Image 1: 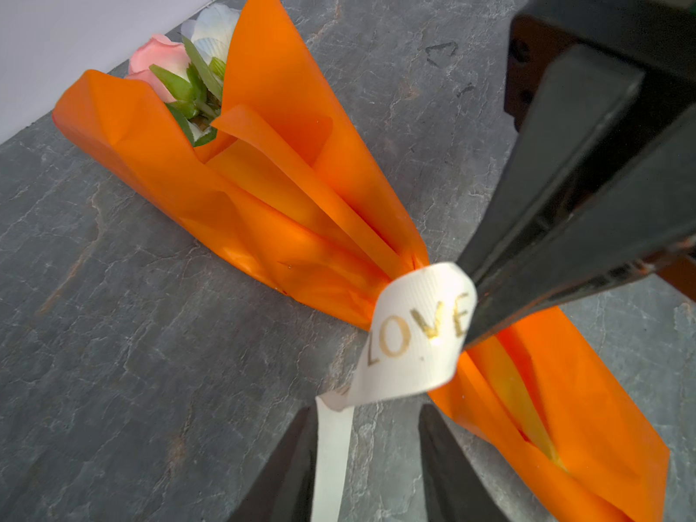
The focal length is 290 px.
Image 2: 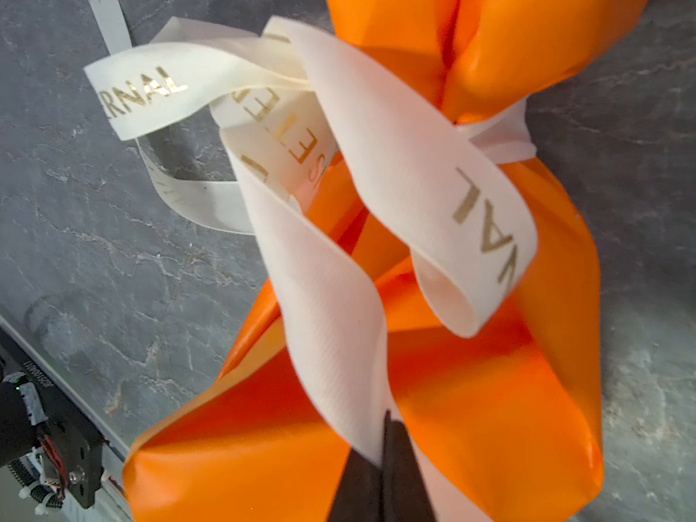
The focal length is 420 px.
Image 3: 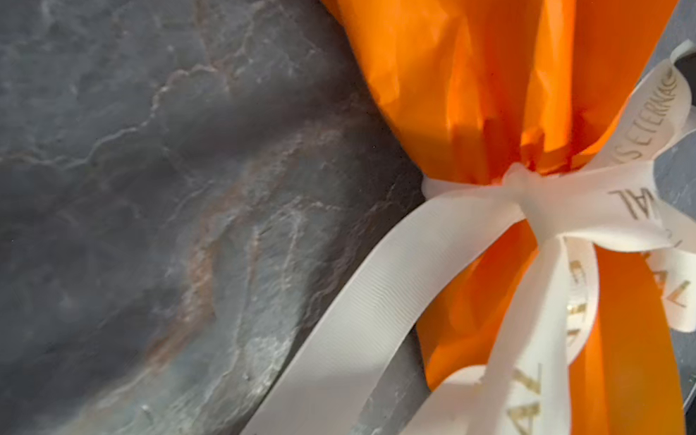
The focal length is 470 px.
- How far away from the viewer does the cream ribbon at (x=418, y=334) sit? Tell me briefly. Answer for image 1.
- Depth: 7.0 centimetres.
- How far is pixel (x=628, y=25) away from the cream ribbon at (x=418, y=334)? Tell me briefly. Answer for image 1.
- Just about 8.4 centimetres.
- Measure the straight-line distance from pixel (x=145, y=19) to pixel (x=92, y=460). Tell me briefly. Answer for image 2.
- Around 31.6 centimetres.
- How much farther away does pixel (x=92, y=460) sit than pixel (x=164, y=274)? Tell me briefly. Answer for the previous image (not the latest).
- 10.1 centimetres behind.
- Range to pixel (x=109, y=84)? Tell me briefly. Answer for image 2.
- Roughly 12.8 centimetres.
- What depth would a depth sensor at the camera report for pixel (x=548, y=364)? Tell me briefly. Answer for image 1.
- Approximately 17.5 centimetres.
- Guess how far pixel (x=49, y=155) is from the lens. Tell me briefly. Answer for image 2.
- Looks like 32.7 centimetres.
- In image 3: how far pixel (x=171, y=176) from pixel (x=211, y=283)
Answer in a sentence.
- It comes to 2.8 centimetres.
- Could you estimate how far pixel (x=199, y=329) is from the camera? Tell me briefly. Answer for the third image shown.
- 13.4 centimetres or so.
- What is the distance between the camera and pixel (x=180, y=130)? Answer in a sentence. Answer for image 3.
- It's roughly 13.0 centimetres from the lens.
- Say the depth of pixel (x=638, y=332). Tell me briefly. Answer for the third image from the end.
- Around 22.9 centimetres.
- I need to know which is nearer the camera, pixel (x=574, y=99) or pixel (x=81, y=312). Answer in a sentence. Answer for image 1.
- The nearer one is pixel (x=574, y=99).
